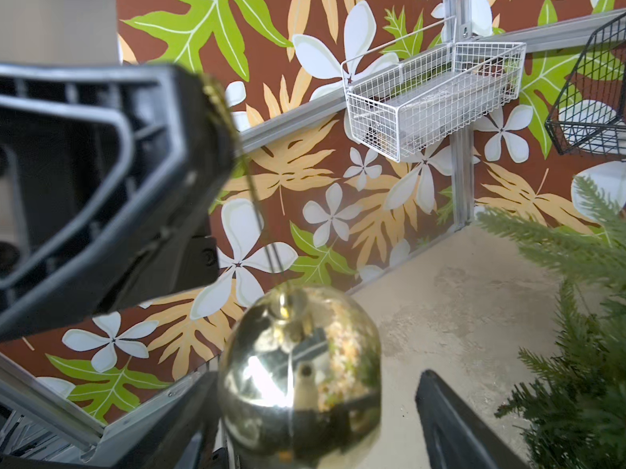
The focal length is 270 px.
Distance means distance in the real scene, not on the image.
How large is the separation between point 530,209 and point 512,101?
0.726 ft

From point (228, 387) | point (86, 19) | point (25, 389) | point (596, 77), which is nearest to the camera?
point (228, 387)

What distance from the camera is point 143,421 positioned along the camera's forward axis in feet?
1.92

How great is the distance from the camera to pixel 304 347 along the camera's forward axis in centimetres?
7.4

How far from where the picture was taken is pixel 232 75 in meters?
0.44

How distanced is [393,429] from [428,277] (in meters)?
0.32

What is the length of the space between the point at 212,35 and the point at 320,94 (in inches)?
7.69

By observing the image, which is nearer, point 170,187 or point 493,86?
point 170,187

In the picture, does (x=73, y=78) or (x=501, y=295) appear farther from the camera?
(x=501, y=295)

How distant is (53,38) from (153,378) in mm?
692

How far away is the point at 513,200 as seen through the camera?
2.028 ft

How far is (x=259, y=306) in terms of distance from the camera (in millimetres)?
87

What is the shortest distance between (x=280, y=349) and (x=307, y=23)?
527 millimetres

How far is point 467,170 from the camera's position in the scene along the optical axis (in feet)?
2.24

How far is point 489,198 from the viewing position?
26.48 inches

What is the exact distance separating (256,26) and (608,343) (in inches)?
21.69

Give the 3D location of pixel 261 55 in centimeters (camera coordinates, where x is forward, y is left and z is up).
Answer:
(44.8, 8.5, 27.9)

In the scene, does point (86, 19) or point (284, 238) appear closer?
point (86, 19)

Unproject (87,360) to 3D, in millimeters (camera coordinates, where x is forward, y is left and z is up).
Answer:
(539, 448, -234)

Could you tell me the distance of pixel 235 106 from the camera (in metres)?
0.46

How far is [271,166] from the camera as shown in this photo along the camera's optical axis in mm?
526

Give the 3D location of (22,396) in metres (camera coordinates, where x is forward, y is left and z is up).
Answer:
(0.490, 0.521, -0.272)

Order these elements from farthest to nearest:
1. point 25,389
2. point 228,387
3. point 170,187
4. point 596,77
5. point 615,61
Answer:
point 25,389 → point 596,77 → point 615,61 → point 228,387 → point 170,187
